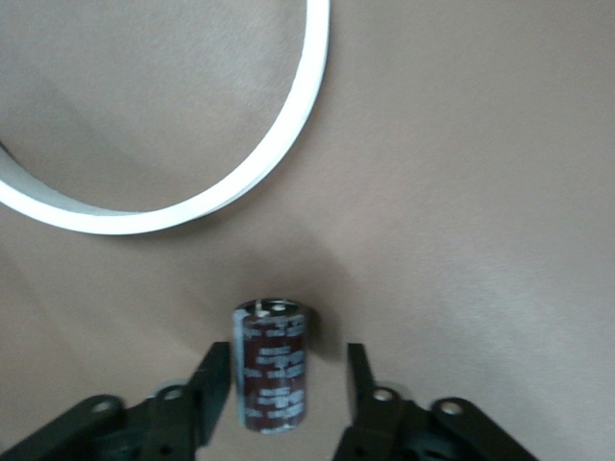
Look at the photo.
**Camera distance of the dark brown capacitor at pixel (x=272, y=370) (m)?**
The depth is 0.141 meters.

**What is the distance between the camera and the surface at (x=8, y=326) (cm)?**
That's 17.0 centimeters.

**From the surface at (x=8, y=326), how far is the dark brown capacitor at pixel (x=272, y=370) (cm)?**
That's roughly 12.8 centimeters.

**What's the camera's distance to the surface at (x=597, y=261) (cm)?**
It's 16.1 centimeters away.

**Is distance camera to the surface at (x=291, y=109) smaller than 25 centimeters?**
yes

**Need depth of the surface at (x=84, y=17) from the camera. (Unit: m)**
0.152 meters, roughly.

